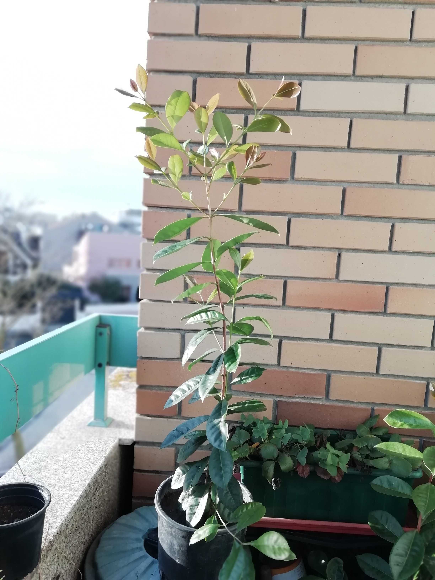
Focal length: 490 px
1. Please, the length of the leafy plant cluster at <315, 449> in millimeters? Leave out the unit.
409
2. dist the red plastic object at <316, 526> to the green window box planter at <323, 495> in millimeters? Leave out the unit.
64
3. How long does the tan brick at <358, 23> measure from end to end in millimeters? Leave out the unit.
233
